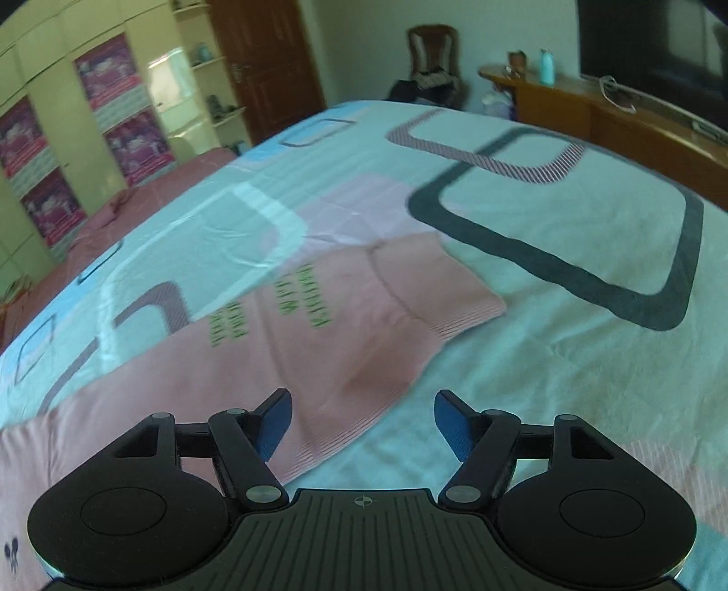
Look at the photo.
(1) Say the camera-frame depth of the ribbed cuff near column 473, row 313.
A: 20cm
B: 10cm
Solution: A: 20cm
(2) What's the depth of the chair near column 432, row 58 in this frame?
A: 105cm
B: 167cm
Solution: B: 167cm
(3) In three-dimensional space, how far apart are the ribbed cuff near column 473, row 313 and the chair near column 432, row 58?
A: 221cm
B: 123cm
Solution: A: 221cm
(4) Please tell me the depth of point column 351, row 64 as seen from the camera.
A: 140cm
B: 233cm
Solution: B: 233cm
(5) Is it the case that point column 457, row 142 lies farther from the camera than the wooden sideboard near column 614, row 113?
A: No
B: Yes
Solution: A: No
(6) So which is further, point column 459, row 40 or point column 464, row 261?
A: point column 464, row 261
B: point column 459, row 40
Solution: B: point column 459, row 40
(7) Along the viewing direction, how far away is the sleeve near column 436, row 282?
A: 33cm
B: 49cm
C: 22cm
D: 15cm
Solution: C: 22cm
